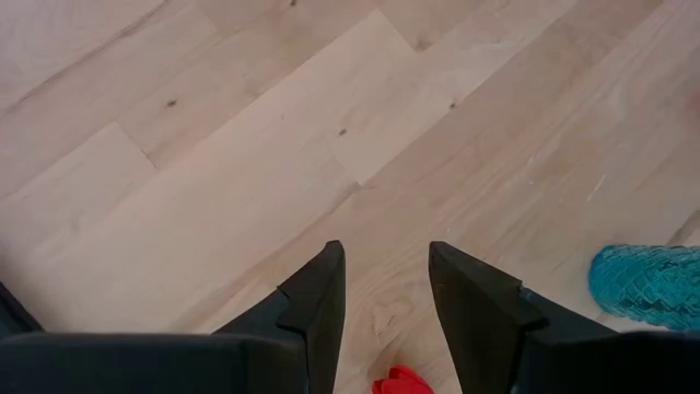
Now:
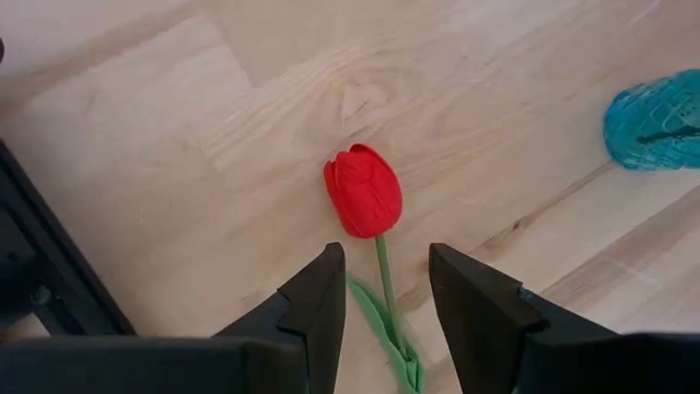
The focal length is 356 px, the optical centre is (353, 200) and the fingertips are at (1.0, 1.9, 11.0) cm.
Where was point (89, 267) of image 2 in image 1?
out of view
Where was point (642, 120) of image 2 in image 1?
[624, 284]
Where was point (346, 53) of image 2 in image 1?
[370, 282]
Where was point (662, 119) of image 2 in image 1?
[640, 288]
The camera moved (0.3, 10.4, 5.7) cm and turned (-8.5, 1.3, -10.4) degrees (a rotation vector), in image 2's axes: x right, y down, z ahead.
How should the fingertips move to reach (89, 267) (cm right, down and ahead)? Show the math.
Match in image 1: out of view, so can't triangulate
Estimated depth: about 18.3 cm
Right of the camera: about -13.8 cm
Down from the camera: about 3.5 cm
From the fingertips = (right, down, depth) - fingertips = (-13.8, 3.5, 18.3) - (1.0, 1.9, 11.0) = (-14.8, 1.6, 7.3) cm
Between the fingers? no
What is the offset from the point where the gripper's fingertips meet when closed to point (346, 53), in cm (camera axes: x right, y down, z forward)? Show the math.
Match in image 1: (370, 282)
Lens distortion: small
With the camera's turn undone = (370, 282) rotated by (8.5, -1.3, 10.4) degrees = (352, 229)
Disparity in y = 229 - 53 = 176 px
Pixels from centre = 229 - 200 = 29 px
Depth = (focal length * move down - pixels from centre * move ahead) / disparity = (356 * 10.4 - 29 * 5.7) / 176 = (3702.4 - 165.3) / 176 = 3537.1 / 176 = 20.1 cm
Right of the camera = (x - centre x) * depth / focal length = (346 - 353) * 20.1 / 356 = -0.4 cm
Down from the camera = (y - centre y) * depth / focal length = (53 - 200) * 20.1 / 356 = -8.3 cm
From the fingertips = (right, down, depth) - fingertips = (-0.4, -8.3, 20.1) - (1.0, 1.9, 11.0) = (-1.4, -10.2, 9.1) cm
Between the fingers? no
